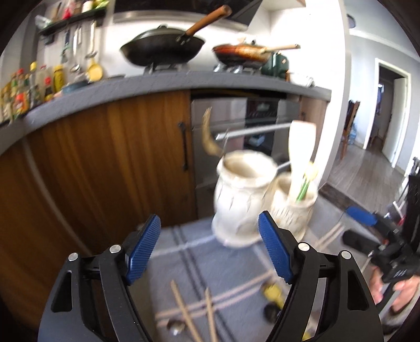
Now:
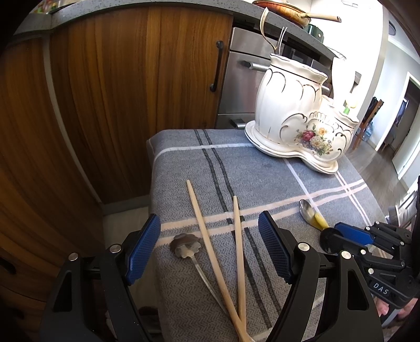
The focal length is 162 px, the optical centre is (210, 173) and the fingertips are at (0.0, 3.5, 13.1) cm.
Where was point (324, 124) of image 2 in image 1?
[278, 215]
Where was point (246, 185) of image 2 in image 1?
[216, 276]
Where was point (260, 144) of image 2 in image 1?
[224, 239]
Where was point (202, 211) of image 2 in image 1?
[184, 301]
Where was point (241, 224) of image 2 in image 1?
[212, 307]
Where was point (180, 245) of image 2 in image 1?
[172, 326]
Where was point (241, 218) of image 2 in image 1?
[212, 303]
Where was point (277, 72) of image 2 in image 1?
[226, 184]
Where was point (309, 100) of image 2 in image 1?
[257, 208]
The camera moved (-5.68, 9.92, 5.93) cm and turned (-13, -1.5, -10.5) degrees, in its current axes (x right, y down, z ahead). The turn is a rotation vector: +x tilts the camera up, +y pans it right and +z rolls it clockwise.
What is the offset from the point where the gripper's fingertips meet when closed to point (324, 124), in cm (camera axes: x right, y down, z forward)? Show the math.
Same point in image 1: (278, 215)
Lens distortion: too large to triangulate
Estimated depth ~ 17.5 cm
Right of the camera ~ 15.7 cm
Down from the camera ~ -6.9 cm
Offset = (right, down, depth) - fingertips = (15.7, -6.9, 17.5) - (0.0, 3.5, 13.1) = (15.7, -10.4, 4.4) cm
If I closed now, would that point be between the fingertips? no
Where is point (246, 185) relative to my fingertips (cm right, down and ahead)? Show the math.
Same point in image 1: (216, 276)
Lens distortion: too large to triangulate
Estimated depth ~ 20.1 cm
Right of the camera ~ 4.7 cm
Down from the camera ~ 1.5 cm
Offset = (right, down, depth) - fingertips = (4.7, 1.5, 20.1) - (0.0, 3.5, 13.1) = (4.7, -2.0, 7.0) cm
If I closed now, would that point be between the fingertips? no
